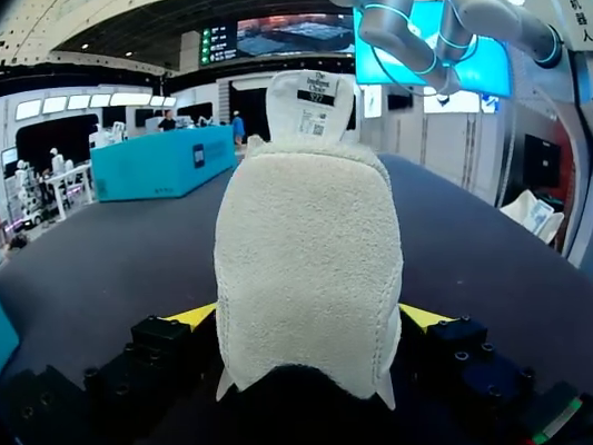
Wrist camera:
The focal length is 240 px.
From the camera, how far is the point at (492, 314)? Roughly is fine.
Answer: 132 mm
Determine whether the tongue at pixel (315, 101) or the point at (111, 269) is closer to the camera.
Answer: The tongue at pixel (315, 101)
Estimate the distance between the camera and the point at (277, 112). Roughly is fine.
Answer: 180 mm
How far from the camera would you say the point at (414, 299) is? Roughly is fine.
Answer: 167 mm
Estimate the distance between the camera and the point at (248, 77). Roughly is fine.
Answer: 5508 mm
